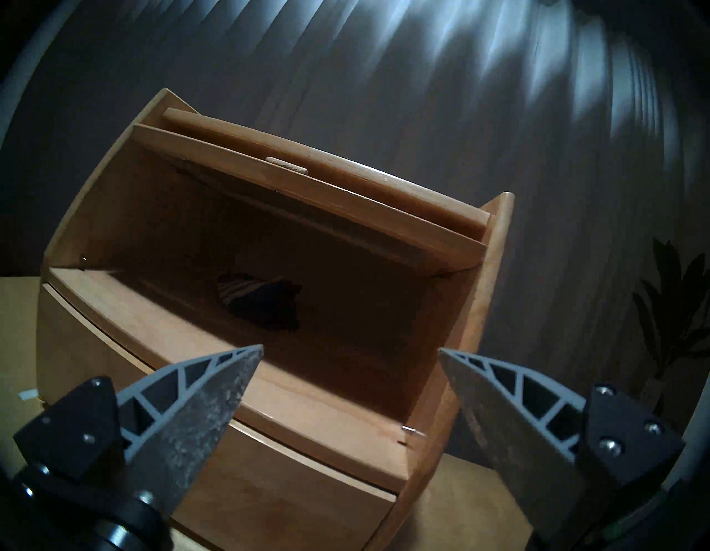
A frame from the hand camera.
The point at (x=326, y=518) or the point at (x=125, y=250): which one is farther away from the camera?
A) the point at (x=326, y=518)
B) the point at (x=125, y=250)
B
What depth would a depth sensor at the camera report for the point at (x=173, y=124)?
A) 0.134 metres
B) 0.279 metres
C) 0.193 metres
B
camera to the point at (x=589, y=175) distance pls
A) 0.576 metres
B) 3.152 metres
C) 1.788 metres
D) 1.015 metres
D
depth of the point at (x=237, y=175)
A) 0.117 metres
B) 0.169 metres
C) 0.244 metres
C
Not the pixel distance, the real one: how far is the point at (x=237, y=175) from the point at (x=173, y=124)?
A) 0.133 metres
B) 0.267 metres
A
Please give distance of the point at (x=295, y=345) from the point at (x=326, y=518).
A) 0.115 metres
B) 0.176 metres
B
